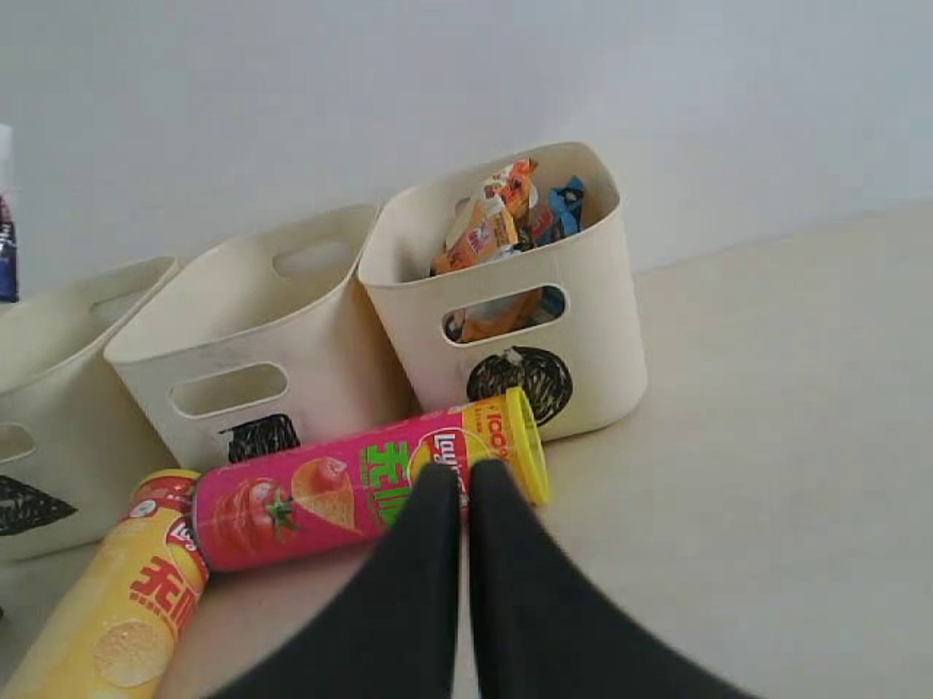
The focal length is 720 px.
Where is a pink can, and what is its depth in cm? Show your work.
Position in the image: (302, 501)
Edge pixels: (193, 520), (540, 443)
Apparent size = sqrt((540 - 193)^2 + (520 - 443)^2) = 355 px
Real size: about 21.4 cm
Depth = focal length * real size / apparent size = 720 * 21.4 / 355 = 43.4 cm
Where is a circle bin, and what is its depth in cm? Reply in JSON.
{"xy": [79, 444], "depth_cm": 50.4}
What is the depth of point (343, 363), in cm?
47.6
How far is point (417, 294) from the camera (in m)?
0.430
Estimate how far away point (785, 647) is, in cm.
31.5
